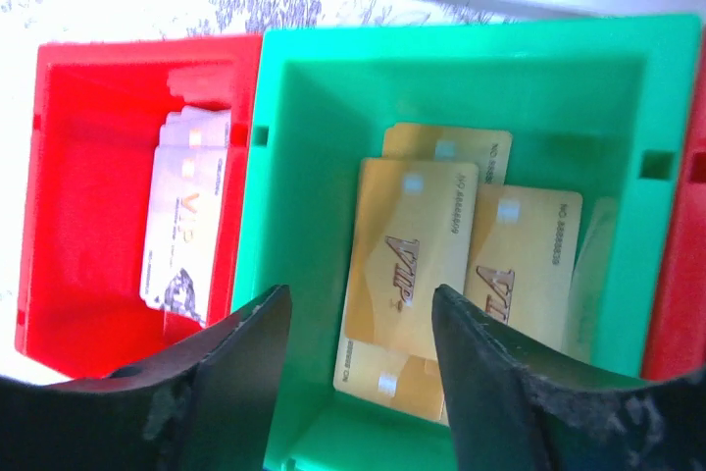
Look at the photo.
- Would the yellow card @ (416, 201) turn out narrow enough for fingers spreading to 1 in?
(1) Yes (2) No
- 2
- Looking through the camera, how would the yellow card @ (416, 201) have to move, left/right, up/down and forward/back, to end up at the tan-yellow credit card @ (413, 141)?
(1) 0.0 in left, 1.1 in up and 0.3 in forward (2) 0.0 in left, 1.1 in down and 0.3 in forward
- 1
